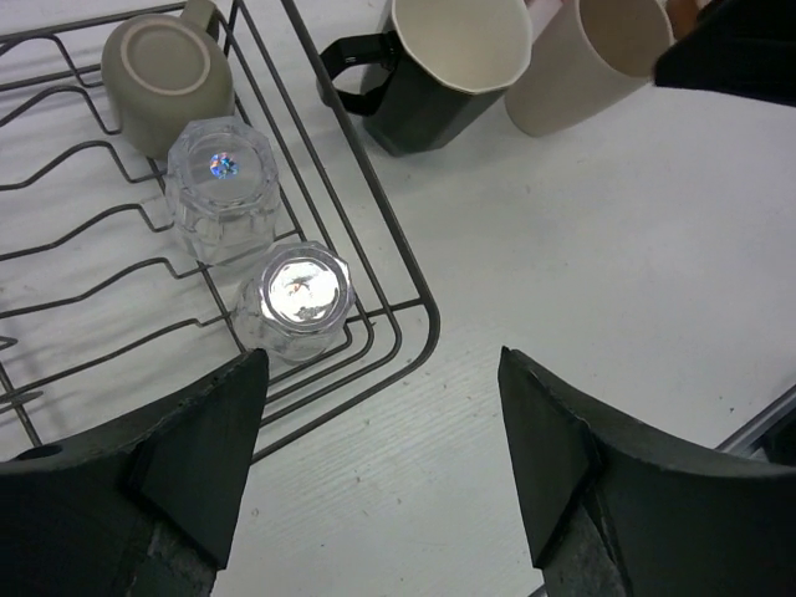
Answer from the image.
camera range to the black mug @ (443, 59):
26.1 cm
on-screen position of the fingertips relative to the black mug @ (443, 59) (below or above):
Below
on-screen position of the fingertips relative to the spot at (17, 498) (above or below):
Above
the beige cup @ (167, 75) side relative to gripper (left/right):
Left
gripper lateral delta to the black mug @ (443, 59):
Right: 3.0 cm
